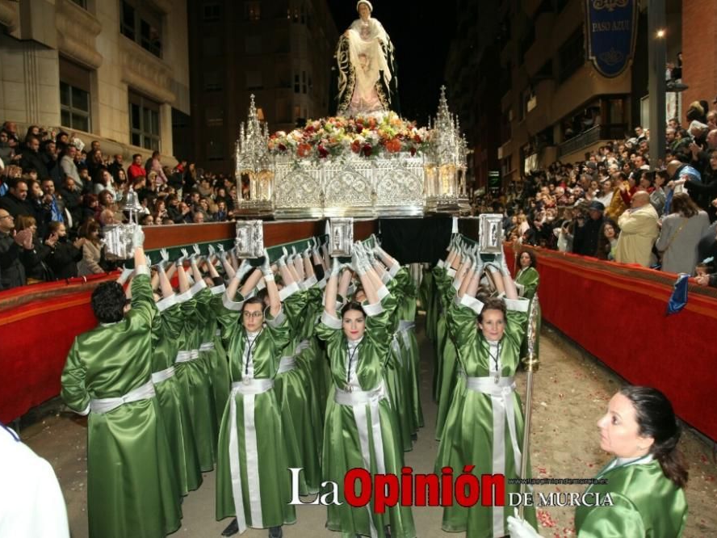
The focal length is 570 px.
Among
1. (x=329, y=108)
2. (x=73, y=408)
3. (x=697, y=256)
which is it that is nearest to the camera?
(x=73, y=408)

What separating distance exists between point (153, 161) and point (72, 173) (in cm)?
372

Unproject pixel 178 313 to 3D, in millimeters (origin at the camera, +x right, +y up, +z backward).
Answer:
(-1417, -347, -4500)

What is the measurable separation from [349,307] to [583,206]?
786cm

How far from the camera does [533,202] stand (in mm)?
19048

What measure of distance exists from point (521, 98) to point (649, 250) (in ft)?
107

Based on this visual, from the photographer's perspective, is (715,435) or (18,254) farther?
(18,254)

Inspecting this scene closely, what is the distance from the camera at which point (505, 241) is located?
16.6m

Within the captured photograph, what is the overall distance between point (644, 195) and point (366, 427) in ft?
19.7

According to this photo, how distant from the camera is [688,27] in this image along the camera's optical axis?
49.1 feet

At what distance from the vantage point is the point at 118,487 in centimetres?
381

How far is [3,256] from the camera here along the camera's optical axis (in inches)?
255

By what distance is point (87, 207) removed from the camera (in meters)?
9.58

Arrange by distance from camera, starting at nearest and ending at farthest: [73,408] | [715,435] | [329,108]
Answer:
[73,408]
[715,435]
[329,108]

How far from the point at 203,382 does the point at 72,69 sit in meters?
12.6

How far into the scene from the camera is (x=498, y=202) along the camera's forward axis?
3137 centimetres

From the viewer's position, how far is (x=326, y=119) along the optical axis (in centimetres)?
957

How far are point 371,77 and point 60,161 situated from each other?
19.1 feet

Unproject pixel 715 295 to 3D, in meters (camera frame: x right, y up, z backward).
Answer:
(3.04, -0.22, -4.88)

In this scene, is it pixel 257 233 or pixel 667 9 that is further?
pixel 667 9

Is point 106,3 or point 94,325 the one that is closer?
point 94,325

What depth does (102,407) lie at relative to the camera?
3795mm

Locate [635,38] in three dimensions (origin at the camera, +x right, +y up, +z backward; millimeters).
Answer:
(5640, 4701, -11680)
